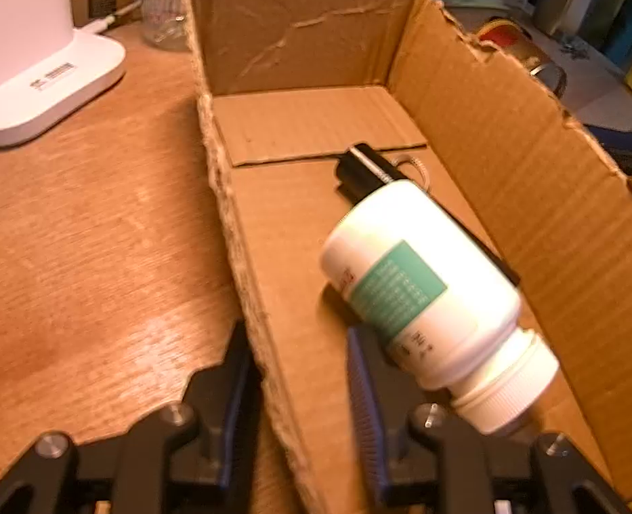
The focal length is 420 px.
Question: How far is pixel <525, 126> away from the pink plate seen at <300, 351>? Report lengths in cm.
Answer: I'd need a view that shows the pink plate, and this one doesn't.

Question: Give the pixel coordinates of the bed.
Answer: This photo doesn't show any bed.

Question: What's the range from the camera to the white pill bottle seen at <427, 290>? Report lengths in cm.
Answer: It's about 10.4 cm away.

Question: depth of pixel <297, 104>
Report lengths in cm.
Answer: 20.7 cm from the camera.

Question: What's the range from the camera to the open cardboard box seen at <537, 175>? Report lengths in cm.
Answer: Its depth is about 14.8 cm.

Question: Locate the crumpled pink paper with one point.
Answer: I'd need a view that shows the crumpled pink paper, and this one doesn't.

